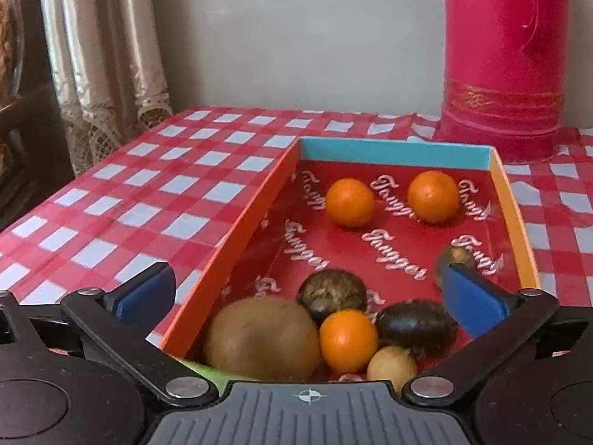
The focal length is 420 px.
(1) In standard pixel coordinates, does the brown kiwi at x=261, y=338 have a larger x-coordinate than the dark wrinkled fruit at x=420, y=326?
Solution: no
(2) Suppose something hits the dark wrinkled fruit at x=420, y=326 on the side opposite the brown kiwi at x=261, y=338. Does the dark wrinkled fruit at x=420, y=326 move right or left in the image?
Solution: left
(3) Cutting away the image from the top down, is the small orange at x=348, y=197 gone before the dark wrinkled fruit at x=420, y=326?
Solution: yes
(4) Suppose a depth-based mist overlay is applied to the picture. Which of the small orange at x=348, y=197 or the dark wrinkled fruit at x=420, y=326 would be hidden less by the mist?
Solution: the dark wrinkled fruit
